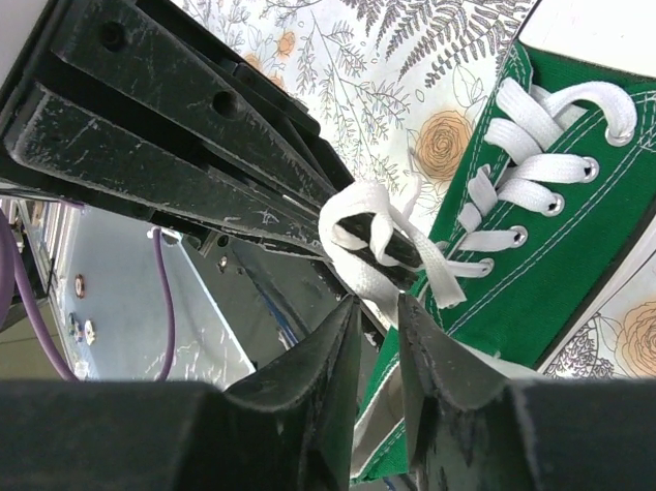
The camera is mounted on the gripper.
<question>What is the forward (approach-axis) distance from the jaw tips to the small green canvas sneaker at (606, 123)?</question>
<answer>approx. 5.5 cm</answer>
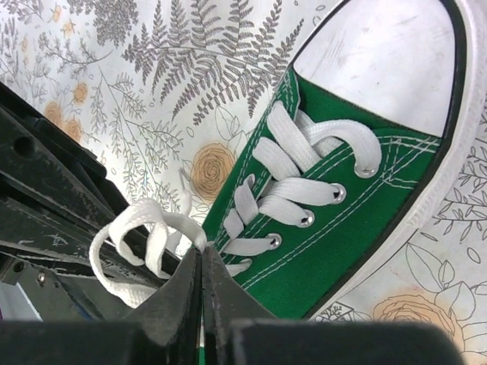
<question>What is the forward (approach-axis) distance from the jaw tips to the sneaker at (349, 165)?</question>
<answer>approx. 3.1 cm</answer>
